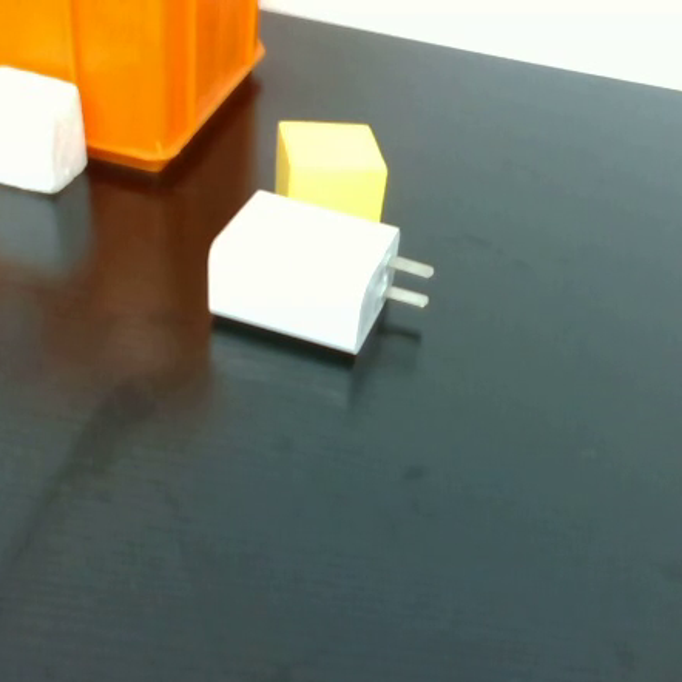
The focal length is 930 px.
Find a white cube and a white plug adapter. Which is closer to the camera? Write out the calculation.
White cube: at (23, 116), depth ≈ 34.7 cm
White plug adapter: at (304, 270), depth ≈ 31.2 cm
Comparison: 31.2 < 34.7
Answer: white plug adapter
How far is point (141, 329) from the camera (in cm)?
31.5
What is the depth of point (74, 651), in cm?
22.3
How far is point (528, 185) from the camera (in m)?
0.447
